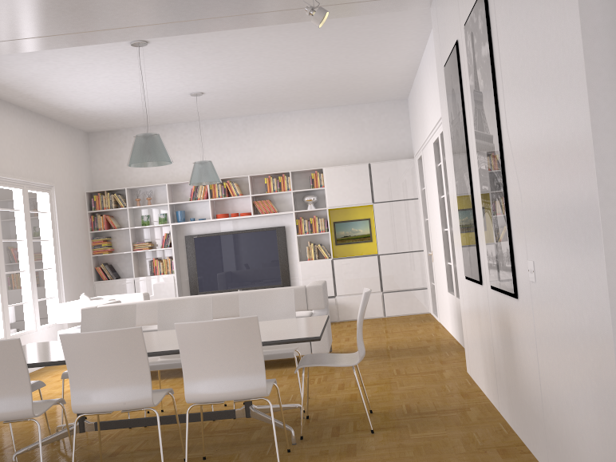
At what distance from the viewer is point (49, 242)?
10242 mm

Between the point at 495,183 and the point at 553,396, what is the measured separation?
52.3 inches

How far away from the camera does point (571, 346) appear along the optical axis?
2950mm

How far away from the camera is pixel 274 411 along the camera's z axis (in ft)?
16.8

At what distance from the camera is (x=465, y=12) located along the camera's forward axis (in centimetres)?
466

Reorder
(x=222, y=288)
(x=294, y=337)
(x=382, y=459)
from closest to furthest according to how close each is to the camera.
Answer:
(x=382, y=459) < (x=294, y=337) < (x=222, y=288)

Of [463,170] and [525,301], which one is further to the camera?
[463,170]

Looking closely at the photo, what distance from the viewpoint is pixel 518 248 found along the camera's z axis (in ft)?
12.4

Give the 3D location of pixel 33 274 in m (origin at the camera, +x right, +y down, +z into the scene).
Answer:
(-3.63, 0.58, 9.54)

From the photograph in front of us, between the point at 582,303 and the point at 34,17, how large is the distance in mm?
4904

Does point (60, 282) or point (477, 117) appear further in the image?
point (60, 282)

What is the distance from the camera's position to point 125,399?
13.4 ft

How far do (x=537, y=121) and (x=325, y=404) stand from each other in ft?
10.8

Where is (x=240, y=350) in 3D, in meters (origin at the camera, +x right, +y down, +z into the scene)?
(-0.38, 0.68, 4.02)

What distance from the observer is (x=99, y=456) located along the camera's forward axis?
4870 mm

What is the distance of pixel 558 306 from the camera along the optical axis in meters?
3.09

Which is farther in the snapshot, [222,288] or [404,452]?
[222,288]

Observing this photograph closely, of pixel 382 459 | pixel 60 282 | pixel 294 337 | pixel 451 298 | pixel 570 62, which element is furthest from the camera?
pixel 60 282

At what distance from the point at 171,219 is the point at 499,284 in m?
7.99

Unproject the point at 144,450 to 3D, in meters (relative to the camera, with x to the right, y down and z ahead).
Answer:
(-1.12, 1.50, 4.89)

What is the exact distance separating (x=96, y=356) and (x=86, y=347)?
74mm

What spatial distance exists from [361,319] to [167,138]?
792cm

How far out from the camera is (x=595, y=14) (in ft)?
8.04
